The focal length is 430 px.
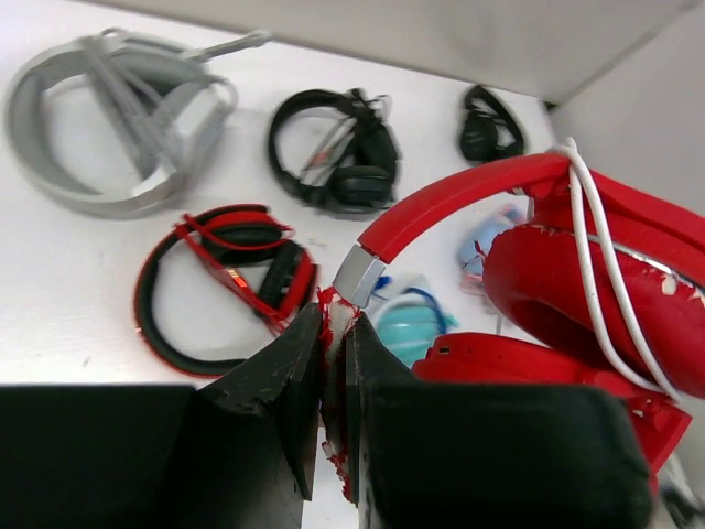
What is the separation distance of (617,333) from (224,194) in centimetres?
46.2

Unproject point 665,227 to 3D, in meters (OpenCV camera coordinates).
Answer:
(0.088, -0.011, 0.120)

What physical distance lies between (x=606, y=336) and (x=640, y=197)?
4.1 cm

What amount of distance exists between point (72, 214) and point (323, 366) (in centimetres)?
42.5

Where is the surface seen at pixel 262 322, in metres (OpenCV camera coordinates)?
(-0.100, 0.060, 0.484)

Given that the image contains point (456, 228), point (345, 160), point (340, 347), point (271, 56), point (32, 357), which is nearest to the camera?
point (340, 347)

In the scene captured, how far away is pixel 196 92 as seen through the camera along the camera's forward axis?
429 millimetres

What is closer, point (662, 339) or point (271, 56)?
point (662, 339)

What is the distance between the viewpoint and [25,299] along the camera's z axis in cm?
39.3

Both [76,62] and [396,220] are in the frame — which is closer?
[396,220]

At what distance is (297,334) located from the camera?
112mm

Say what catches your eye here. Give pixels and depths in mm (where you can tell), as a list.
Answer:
- earcup [533,271]: 136 mm
- thin white cable [589,248]

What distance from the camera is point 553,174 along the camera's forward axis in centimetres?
12.4

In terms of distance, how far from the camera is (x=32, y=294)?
39.6 centimetres

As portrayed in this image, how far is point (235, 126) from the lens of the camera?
545mm

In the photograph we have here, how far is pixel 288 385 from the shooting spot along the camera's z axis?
0.262 ft

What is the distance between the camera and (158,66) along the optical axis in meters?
0.420
